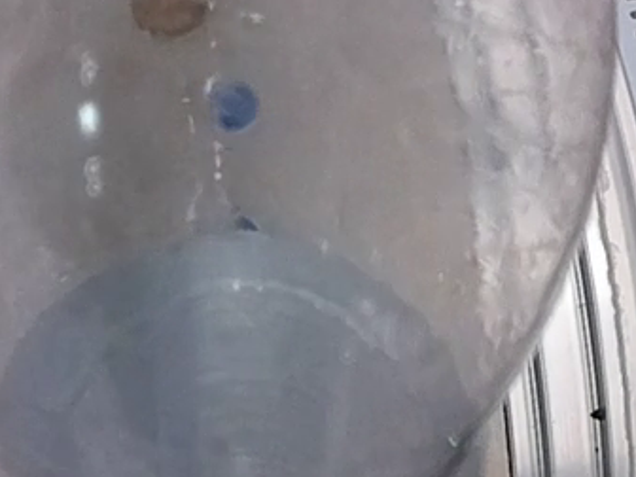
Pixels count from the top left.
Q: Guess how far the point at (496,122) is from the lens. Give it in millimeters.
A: 342
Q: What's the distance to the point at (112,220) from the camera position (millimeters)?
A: 340
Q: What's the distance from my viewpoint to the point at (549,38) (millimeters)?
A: 345
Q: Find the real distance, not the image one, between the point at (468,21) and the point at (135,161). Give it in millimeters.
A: 194
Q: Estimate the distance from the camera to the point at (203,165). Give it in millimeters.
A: 338
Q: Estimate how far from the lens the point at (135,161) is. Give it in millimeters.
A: 342
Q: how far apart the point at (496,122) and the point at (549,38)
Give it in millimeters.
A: 59
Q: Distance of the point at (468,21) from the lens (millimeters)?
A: 343
